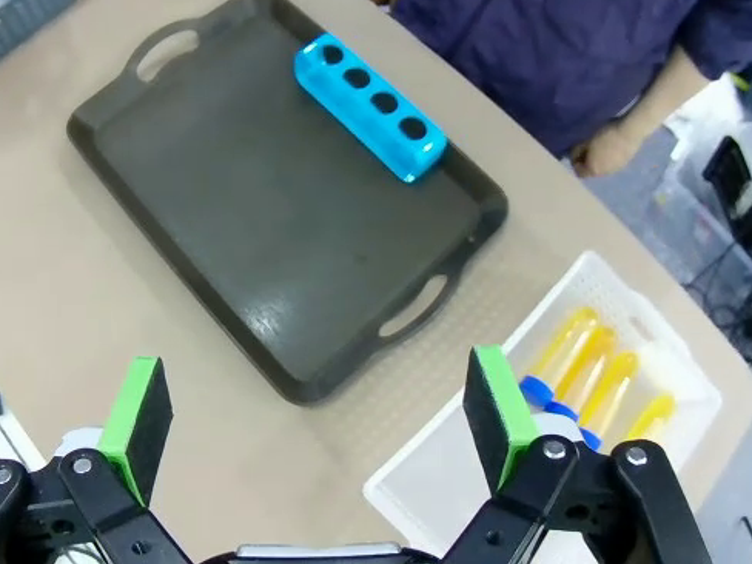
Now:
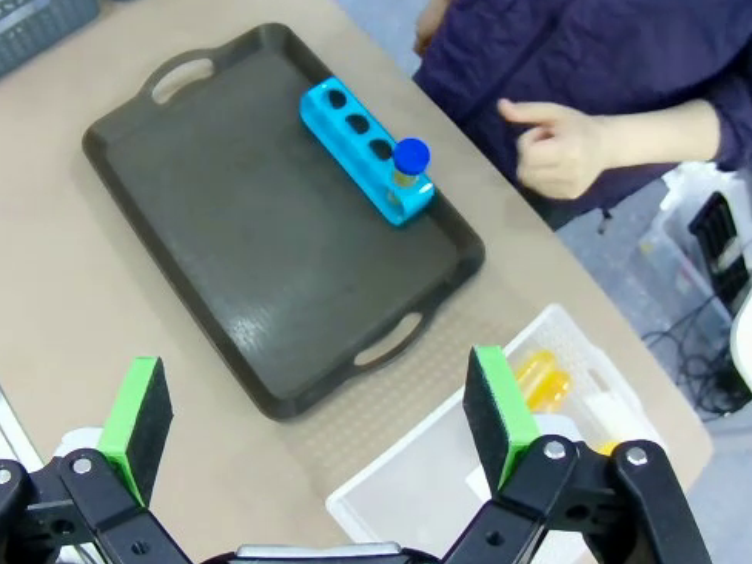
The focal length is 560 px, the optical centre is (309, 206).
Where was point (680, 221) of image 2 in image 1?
[693, 169]
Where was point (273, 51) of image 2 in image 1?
[260, 15]
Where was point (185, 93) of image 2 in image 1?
[172, 67]
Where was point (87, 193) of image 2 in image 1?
[76, 182]
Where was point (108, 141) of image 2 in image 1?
[95, 126]
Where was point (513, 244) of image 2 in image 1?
[536, 191]
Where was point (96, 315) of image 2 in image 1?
[96, 310]
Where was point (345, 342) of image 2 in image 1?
[367, 315]
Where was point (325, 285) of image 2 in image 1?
[340, 255]
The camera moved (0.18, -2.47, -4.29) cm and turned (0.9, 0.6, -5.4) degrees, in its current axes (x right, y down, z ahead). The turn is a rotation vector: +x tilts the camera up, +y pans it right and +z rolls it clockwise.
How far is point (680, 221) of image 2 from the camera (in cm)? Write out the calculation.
Match in image 1: (693, 169)
Lens distortion: too large to triangulate
Depth by eye ≈ 152.9 cm
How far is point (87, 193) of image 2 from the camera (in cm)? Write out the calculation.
Match in image 1: (76, 182)
Lens distortion: too large to triangulate
Depth by eye ≈ 60.1 cm
